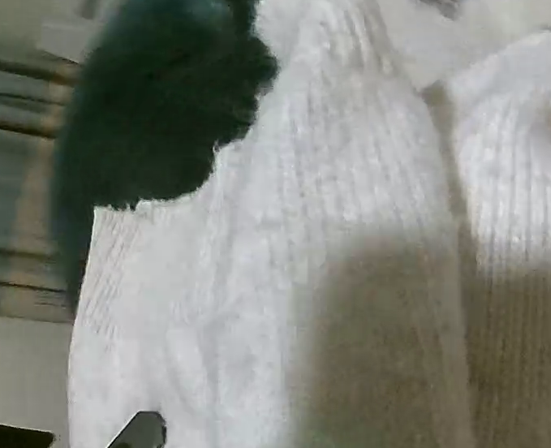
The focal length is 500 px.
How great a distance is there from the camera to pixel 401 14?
1.550 ft

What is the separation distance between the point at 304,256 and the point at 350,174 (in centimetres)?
1.4

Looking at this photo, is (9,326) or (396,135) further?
(9,326)

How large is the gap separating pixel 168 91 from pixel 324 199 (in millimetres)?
593

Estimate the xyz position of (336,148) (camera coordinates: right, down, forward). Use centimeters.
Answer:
(0.9, -1.2, 7.9)

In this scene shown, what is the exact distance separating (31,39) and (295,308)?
161.8cm

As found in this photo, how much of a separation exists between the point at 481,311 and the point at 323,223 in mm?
29

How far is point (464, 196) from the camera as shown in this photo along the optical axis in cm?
7.9

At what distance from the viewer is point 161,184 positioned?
0.56m

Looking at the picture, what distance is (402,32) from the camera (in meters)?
0.46

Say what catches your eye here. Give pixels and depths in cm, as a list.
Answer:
- dark green garment (158,92): 63.5 cm

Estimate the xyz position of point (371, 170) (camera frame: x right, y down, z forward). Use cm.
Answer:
(1.4, -0.8, 7.6)

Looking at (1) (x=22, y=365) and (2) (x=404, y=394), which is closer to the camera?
(2) (x=404, y=394)

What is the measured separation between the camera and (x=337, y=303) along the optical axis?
0.226 feet

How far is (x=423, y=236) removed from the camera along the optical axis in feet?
0.23

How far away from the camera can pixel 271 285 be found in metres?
0.07

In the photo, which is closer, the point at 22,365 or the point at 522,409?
the point at 522,409

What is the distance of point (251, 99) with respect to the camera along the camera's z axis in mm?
551
